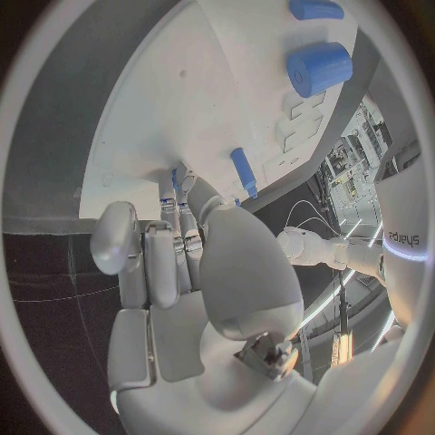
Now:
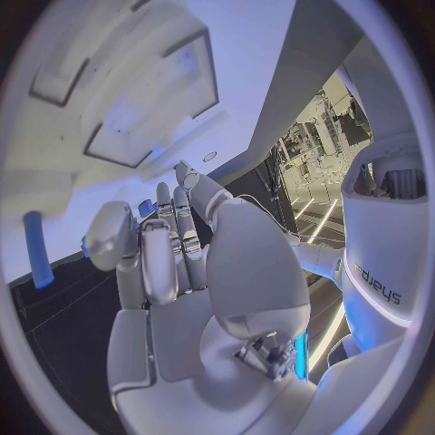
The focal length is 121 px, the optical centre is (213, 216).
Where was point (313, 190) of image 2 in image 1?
[360, 210]
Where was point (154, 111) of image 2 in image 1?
[300, 133]
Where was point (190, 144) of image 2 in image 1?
[291, 150]
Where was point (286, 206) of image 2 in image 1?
[334, 222]
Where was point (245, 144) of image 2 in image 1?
[308, 156]
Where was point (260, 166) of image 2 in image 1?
[311, 179]
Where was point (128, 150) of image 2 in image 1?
[287, 144]
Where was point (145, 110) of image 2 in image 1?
[299, 132]
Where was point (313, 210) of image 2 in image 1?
[360, 233]
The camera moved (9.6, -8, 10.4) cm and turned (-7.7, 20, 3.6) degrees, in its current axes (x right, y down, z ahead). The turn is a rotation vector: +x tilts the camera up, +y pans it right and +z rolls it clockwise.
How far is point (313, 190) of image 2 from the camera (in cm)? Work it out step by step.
Match in image 1: (360, 210)
Lens distortion: too large to triangulate
Depth ≈ 329.2 cm
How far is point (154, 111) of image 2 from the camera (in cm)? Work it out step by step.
Match in image 1: (300, 133)
Lens distortion: too large to triangulate
Depth ≈ 4.7 cm
